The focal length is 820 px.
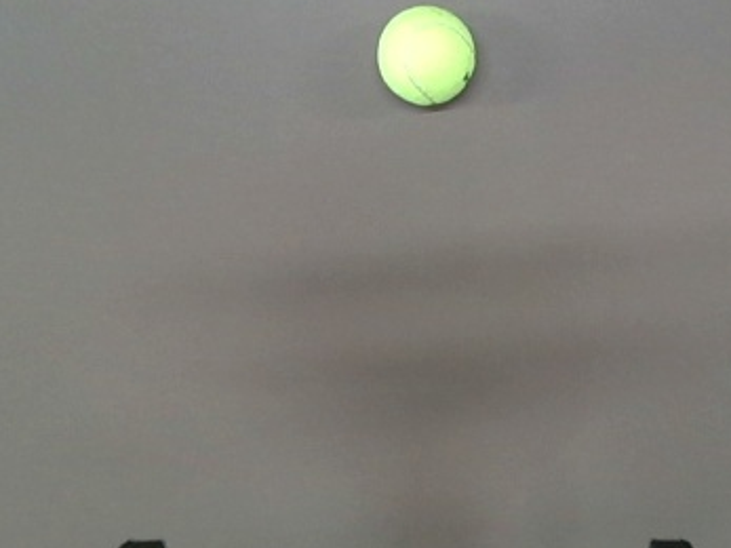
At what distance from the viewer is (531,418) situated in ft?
2.120

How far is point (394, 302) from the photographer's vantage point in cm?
63.4

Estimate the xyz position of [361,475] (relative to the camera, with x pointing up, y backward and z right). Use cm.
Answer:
(-16.4, -67.9, -0.2)

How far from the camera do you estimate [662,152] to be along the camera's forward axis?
57.4cm

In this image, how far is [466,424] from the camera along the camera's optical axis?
0.655 meters

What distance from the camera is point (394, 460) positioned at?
0.672 metres

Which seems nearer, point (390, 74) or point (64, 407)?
point (390, 74)

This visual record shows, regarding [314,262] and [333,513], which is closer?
[314,262]

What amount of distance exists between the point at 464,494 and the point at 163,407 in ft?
0.834

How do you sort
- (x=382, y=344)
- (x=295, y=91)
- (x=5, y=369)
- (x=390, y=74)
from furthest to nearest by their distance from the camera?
(x=5, y=369), (x=382, y=344), (x=295, y=91), (x=390, y=74)

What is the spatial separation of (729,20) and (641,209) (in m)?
0.148

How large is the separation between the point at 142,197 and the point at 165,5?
14.2 cm

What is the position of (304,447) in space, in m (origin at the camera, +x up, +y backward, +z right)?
(-0.141, -0.679, -0.048)

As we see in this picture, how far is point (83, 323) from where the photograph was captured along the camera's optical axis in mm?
672

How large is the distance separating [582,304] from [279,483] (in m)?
0.289

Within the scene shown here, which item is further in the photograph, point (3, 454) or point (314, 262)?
point (3, 454)

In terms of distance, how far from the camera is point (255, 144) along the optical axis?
0.612 metres

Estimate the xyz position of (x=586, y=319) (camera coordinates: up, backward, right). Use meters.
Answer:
(-0.035, -0.617, 0.171)

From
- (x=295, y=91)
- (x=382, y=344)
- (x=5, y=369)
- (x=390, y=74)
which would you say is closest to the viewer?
(x=390, y=74)

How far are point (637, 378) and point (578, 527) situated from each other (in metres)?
0.141

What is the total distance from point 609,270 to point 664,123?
0.117 metres

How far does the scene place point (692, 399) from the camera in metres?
0.624

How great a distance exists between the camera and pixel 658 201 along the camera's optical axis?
585mm
